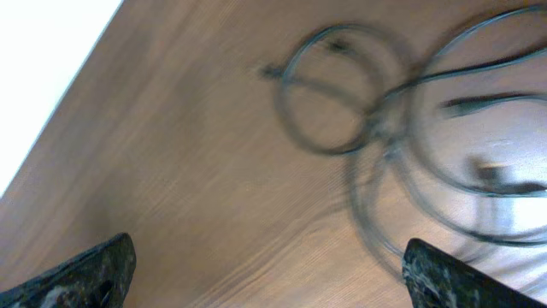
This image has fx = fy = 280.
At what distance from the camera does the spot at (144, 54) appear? roughly 39.9cm
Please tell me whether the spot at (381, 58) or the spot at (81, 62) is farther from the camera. the spot at (81, 62)
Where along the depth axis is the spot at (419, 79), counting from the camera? roughly 30.1cm
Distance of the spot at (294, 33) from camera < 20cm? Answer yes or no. no
